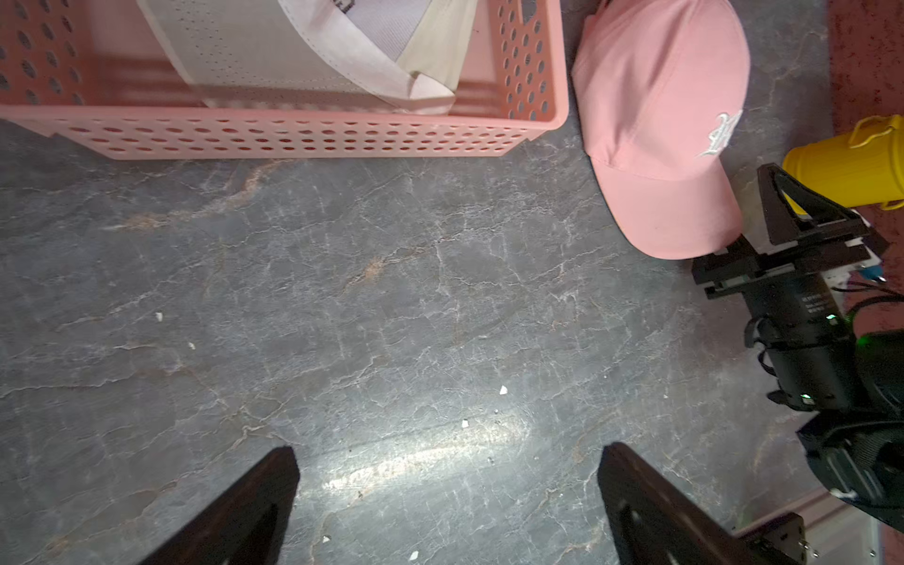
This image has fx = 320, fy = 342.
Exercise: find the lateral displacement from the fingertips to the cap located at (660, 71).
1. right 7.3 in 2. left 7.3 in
1. right 7.3 in
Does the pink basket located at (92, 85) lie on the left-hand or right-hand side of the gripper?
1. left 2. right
1. left
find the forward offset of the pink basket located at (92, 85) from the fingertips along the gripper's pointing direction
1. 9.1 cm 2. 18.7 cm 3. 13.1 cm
2. 18.7 cm
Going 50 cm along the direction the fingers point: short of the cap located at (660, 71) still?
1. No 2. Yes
1. No
